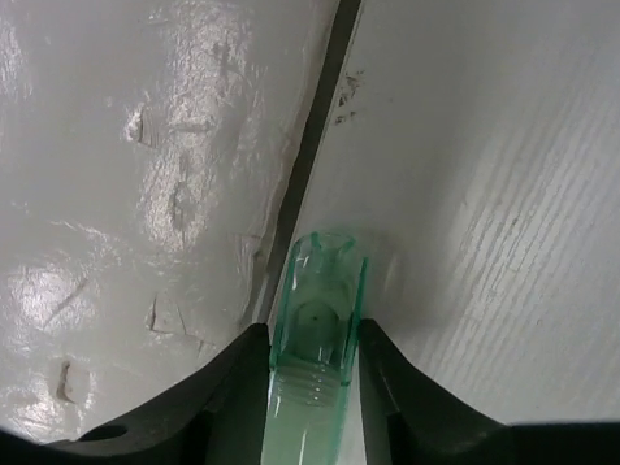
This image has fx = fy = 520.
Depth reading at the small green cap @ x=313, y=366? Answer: About 14.3 cm.
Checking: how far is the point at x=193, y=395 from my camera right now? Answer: About 9.1 cm.
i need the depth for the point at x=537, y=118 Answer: About 11.7 cm.
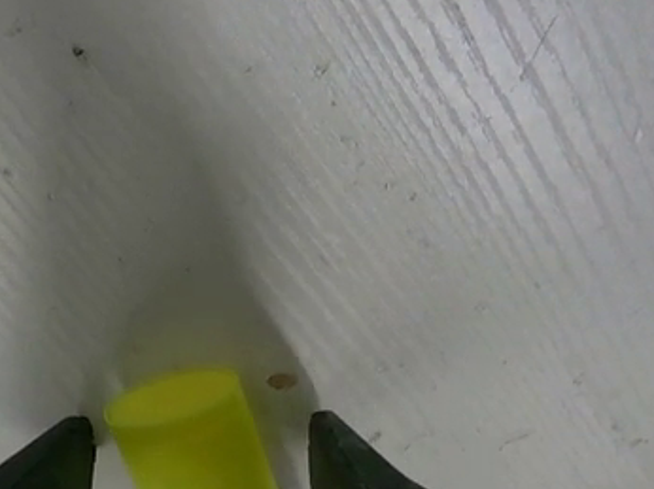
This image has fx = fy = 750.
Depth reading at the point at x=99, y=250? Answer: About 12.7 cm.
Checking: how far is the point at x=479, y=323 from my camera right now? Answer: About 14.7 cm.
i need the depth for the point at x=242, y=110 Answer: About 12.3 cm.
